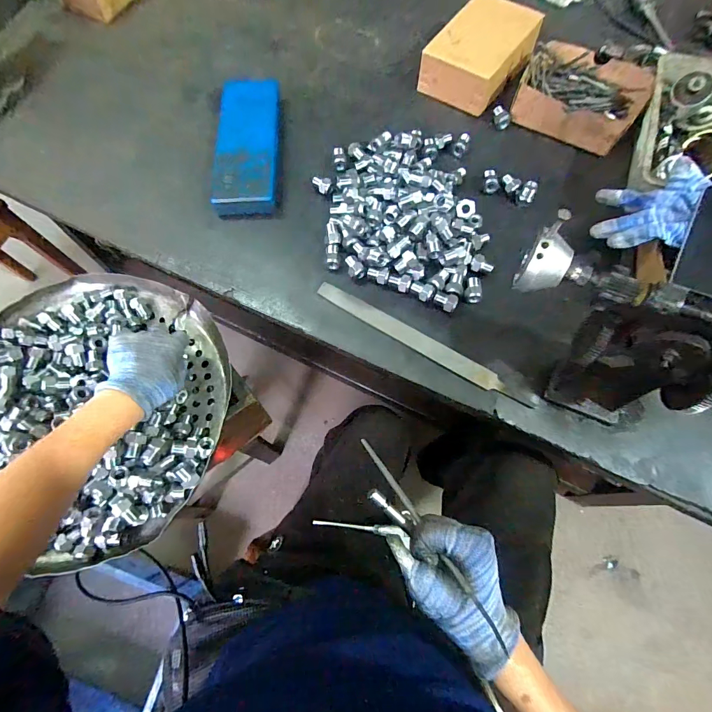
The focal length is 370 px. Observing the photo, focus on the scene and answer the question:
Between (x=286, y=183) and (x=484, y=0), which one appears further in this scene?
(x=484, y=0)

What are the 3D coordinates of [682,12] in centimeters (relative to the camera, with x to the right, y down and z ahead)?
(66.7, -70.3, 83.9)

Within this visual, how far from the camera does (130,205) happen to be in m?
0.57

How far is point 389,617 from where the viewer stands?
35.6cm

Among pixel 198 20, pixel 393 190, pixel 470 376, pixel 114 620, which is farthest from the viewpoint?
pixel 114 620

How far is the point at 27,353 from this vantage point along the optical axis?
1.508ft

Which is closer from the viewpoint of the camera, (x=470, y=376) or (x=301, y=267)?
(x=470, y=376)

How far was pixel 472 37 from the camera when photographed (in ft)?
2.02

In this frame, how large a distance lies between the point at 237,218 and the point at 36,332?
310mm

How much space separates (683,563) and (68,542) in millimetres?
1268

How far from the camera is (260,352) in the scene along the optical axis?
105.7 cm

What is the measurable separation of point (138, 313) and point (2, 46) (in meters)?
0.55

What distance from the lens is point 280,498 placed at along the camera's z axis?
37.80 inches

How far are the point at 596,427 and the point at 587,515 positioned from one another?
67.4cm

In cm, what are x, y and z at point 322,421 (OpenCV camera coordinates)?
(-10.0, 19.2, 104.7)

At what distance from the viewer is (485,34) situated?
0.62 m

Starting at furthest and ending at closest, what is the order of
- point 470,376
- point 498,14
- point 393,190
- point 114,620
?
1. point 114,620
2. point 498,14
3. point 393,190
4. point 470,376

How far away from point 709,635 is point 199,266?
1.40 metres

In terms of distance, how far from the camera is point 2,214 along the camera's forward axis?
2.441 ft

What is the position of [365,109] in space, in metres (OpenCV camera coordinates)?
(0.012, -0.402, 0.634)

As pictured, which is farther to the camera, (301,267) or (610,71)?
(610,71)

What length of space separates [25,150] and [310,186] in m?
0.46

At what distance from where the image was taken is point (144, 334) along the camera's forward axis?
1.416ft
